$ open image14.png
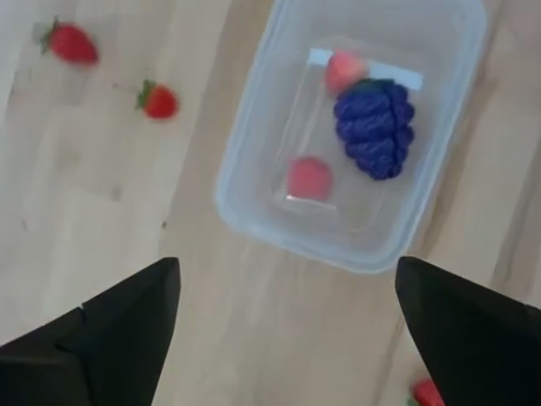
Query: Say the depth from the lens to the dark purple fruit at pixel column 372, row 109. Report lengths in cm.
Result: 23.1 centimeters
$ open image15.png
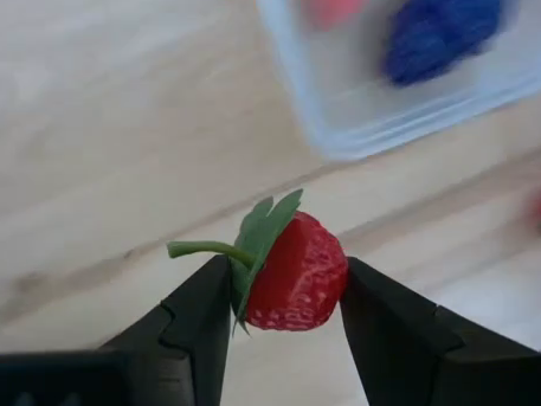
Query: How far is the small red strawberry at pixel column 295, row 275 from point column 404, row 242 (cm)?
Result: 18.8 centimeters
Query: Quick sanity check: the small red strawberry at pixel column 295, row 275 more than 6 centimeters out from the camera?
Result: Yes
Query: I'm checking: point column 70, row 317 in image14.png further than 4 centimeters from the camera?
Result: Yes
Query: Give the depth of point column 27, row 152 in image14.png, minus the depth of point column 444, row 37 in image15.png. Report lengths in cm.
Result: 15.7 centimeters
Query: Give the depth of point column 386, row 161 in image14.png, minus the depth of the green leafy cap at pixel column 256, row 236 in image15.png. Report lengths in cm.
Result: 13.8 centimeters
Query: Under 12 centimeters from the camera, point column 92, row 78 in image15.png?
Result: No
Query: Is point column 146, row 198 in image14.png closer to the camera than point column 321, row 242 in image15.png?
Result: No
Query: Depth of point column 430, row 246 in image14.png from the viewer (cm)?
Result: 26.5 centimeters
